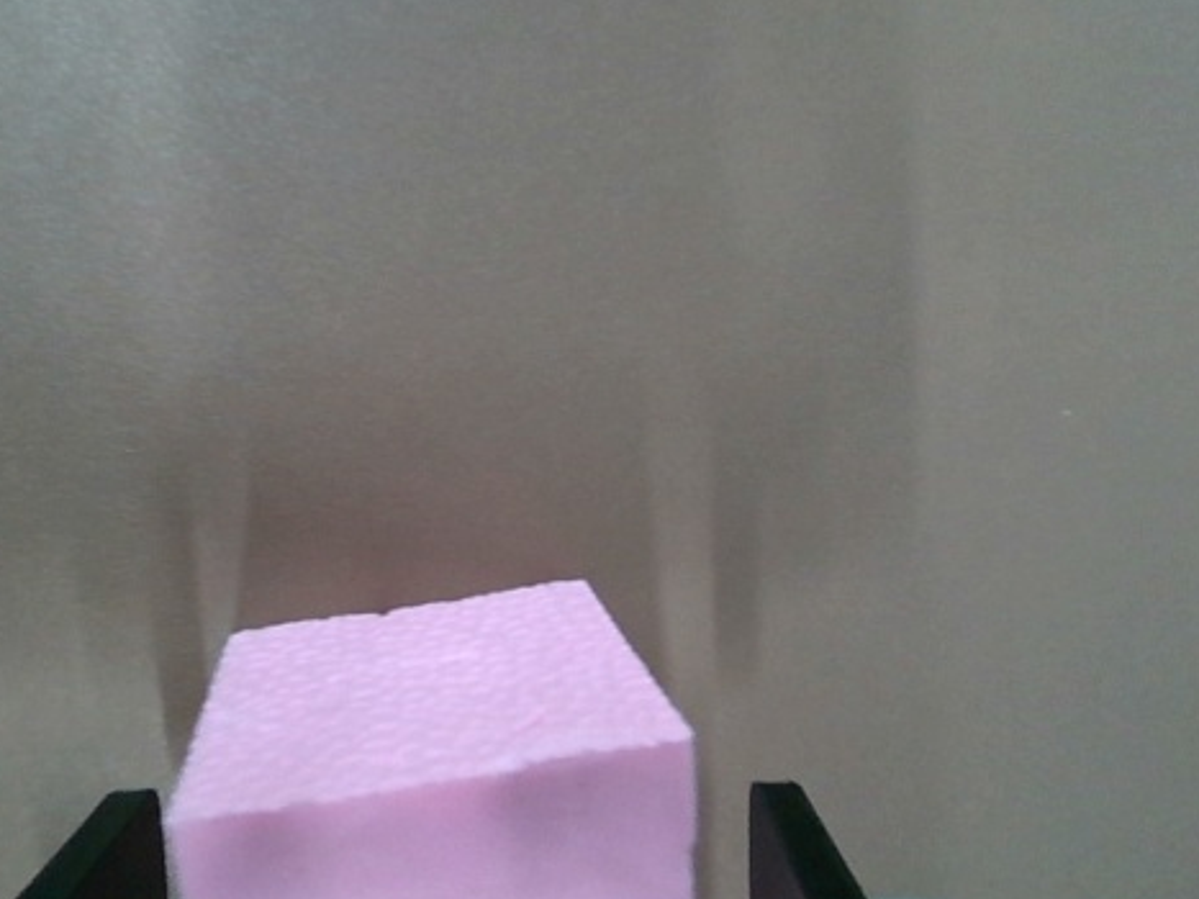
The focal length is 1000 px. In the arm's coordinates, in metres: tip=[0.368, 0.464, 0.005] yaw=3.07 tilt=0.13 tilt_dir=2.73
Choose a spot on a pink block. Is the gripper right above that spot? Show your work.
Pink block: pixel (432, 807)
Going straight down, the gripper lands at: (456, 802)
Gap right in the picture ~ -0.005 m
Gap up in the picture ~ 0.027 m
Picture right, in the arm's axes = (cos(yaw), sin(yaw)) = (cos(3.07), sin(3.07)) = (-0.997, 0.072)
Picture up, in the arm's axes = (-sin(yaw), cos(yaw)) = (-0.072, -0.997)
Move = gap right * picture right + gap up * picture up = -0.005 * (-0.997, 0.072) + 0.027 * (-0.072, -0.997) = (0.003, -0.027) m
Goal = tip + move = (0.368, 0.464) + (0.003, -0.027) = (0.371, 0.437) m
Distance to move = sqrt(0.003**2 + (-0.027)**2) = 0.027 m
Lined up (within 0.02 m)? 0.027 >= 0.02, so no
